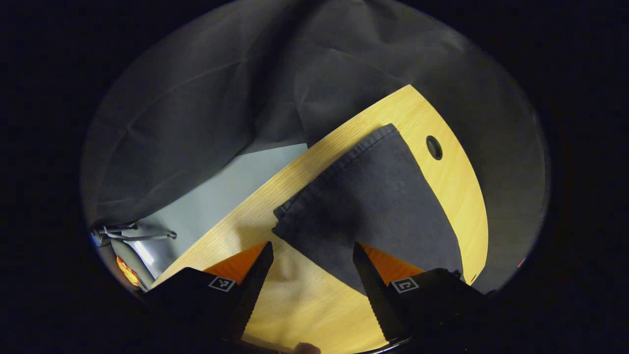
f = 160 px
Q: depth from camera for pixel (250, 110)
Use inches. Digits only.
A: 18.5
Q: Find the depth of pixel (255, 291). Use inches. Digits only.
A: 3.2
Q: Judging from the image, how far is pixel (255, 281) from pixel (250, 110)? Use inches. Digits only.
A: 22.0
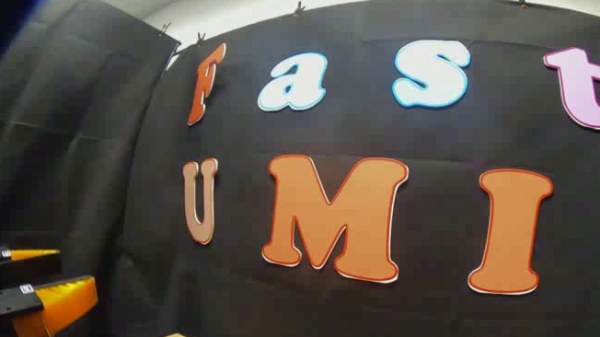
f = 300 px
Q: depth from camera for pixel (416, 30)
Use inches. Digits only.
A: 25.7
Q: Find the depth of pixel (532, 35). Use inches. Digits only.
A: 20.0
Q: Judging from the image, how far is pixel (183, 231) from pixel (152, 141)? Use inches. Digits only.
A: 17.2
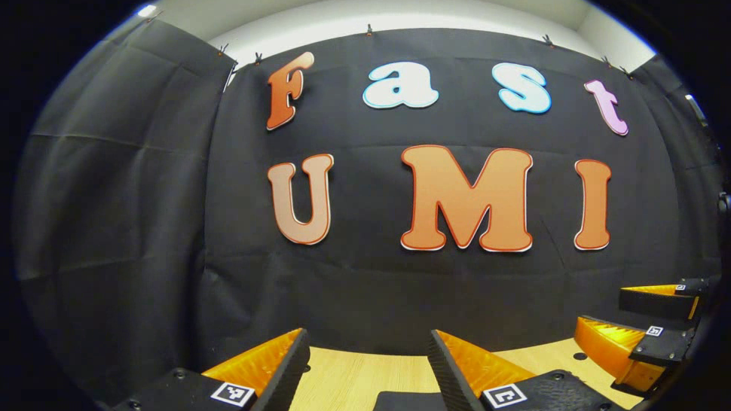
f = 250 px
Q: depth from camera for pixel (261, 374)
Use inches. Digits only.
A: 3.0
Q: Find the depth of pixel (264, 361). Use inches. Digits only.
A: 3.5
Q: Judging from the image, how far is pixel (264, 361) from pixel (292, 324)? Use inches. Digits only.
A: 29.0
